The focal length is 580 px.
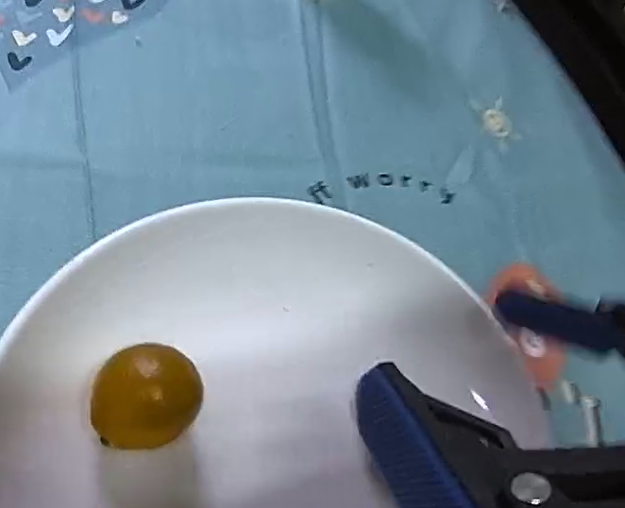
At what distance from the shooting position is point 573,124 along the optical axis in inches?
17.52

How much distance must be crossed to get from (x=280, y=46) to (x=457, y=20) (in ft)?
0.636

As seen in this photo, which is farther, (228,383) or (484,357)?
(484,357)

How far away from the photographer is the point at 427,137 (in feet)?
1.238

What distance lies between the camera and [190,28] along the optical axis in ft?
1.150

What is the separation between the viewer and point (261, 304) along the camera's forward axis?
0.852 ft

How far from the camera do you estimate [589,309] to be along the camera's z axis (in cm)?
20.2

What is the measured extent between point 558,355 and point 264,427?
195 mm

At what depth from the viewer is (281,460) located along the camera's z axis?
9.13 inches

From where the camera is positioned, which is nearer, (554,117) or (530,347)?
(530,347)

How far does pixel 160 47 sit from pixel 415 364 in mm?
236

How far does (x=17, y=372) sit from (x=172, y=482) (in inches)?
2.90

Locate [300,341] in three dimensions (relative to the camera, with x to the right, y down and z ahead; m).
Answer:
(-0.004, 0.039, 0.262)

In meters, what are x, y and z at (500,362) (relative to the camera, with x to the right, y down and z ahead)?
(0.095, 0.053, 0.275)

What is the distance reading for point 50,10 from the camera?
315 millimetres

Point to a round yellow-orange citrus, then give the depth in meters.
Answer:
[145, 396], 0.188 meters

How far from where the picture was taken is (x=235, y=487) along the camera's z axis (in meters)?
0.219

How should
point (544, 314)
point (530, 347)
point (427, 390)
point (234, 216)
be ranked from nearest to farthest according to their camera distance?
point (544, 314), point (234, 216), point (427, 390), point (530, 347)
